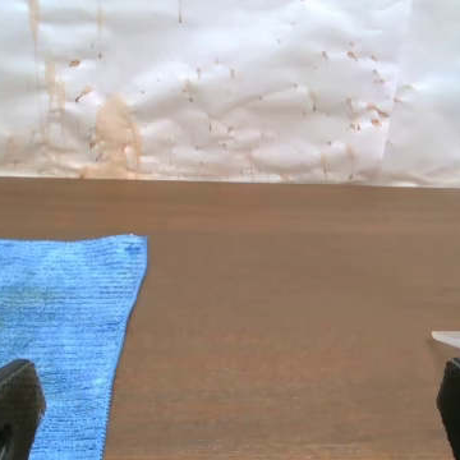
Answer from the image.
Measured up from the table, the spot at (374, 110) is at 4.4in.
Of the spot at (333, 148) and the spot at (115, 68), the spot at (115, 68) is higher.
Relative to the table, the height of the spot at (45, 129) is 2.8in.
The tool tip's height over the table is 6.7in.
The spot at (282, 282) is 0.0in above the table.
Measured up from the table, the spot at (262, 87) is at 5.3in.
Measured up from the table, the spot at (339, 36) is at 8.0in.
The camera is 9.9in above the table.
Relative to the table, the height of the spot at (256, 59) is 6.8in.
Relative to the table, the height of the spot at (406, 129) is 3.4in.
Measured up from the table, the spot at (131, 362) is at 0.0in.
